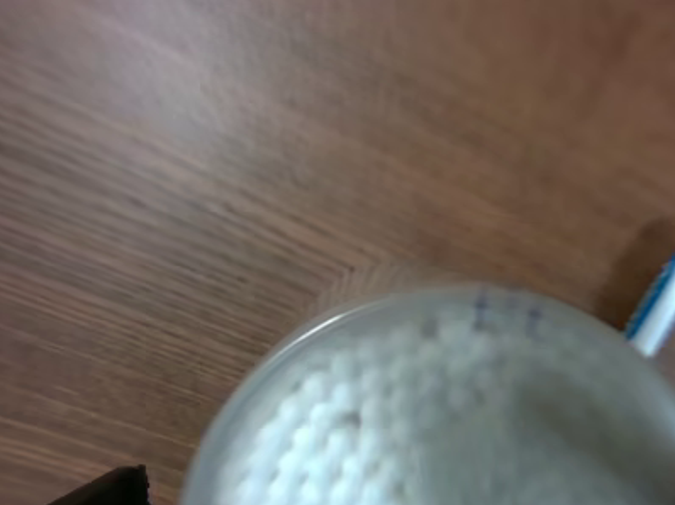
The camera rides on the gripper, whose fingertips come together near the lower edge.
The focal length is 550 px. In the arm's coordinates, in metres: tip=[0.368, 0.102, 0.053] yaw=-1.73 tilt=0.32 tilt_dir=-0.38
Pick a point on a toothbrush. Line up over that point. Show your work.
Toothbrush: pixel (672, 292)
Where the gripper would land: (413, 496)
Error right in the image ≈ 0.075 m
Error up in the image ≈ 0.028 m
Image right, in the arm's axes = (cos(yaw), sin(yaw)) = (cos(-1.73), sin(-1.73)) = (-0.159, -0.987)
Image up, in the arm's axes = (-sin(yaw), cos(yaw)) = (0.987, -0.159)
Move = error right × image right + error up × image up = 0.075 × (-0.159, -0.987) + 0.028 × (0.987, -0.159) = (0.016, -0.078) m
Target = tip + move = (0.368, 0.102) + (0.016, -0.078) = (0.384, 0.024) m
Length of the move = √(0.016² + (-0.078)²) = 0.080 m
Lined up before moving (within 0.02 m)? 0.080 ≥ 0.02, so no
